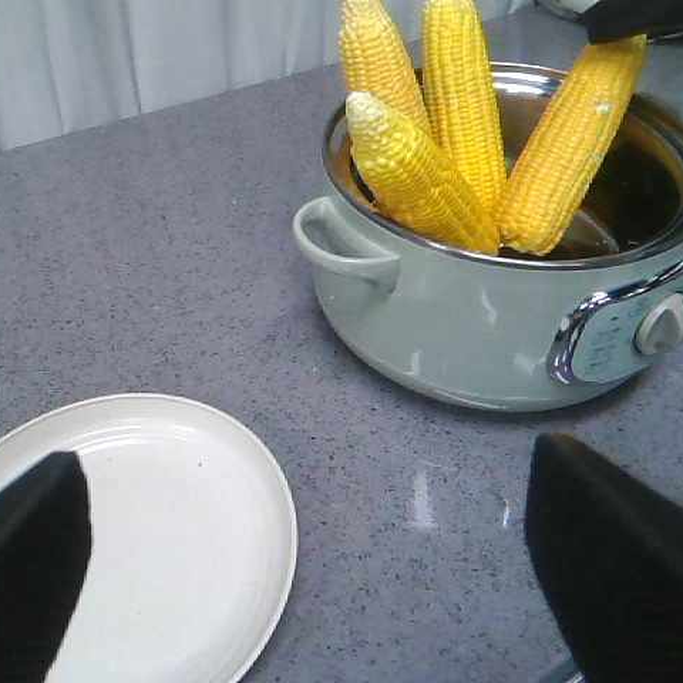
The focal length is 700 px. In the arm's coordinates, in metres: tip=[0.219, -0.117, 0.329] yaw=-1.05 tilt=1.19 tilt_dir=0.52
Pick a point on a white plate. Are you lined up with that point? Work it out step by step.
White plate: at (191, 508)
Spot straight below the gripper: below the picture
Offset right in the picture ≈ -0.060 m
Offset up in the picture ≈ 0.145 m
Picture right, in the arm's axes = (cos(yaw), sin(yaw)) = (cos(-1.05), sin(-1.05)) = (0.498, -0.867)
Picture up, in the arm's axes = (-sin(yaw), cos(yaw)) = (0.867, 0.498)
Move = offset right * picture right + offset up * picture up = -0.060 * (0.498, -0.867) + 0.145 * (0.867, 0.498) = (0.096, 0.124) m
Goal = tip + move = (0.219, -0.117) + (0.096, 0.124) = (0.315, 0.007) m
Length of the move = sqrt(0.096^2 + 0.124^2) = 0.157 m
Lined up (within 0.02 m)? 0.157 >= 0.02, so no
